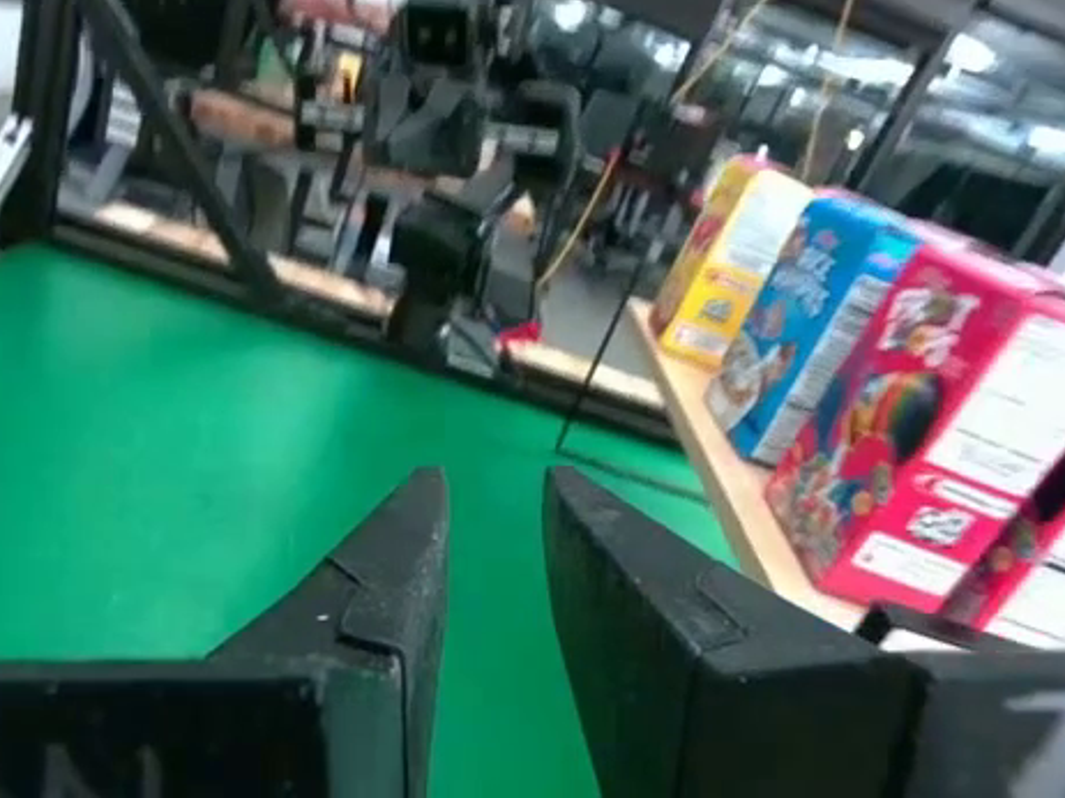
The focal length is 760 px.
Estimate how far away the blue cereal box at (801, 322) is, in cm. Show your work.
Physical size ~ 12.6 cm
Edges: (728, 435), (876, 206)
Apparent size = sqrt((876 - 728)**2 + (435 - 206)**2) = 273 px
Depth = focal length * physical size / apparent size = 760 * 12.6 / 273 = 35.1 cm
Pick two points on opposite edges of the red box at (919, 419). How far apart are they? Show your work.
Physical size ~ 8.0 cm
Edges: (841, 367), (1029, 493)
Apparent size = sqrt((1029 - 841)**2 + (493 - 367)**2) = 226 px
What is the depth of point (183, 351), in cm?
58.8
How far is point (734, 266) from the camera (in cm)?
46.0
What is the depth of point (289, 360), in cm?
63.4
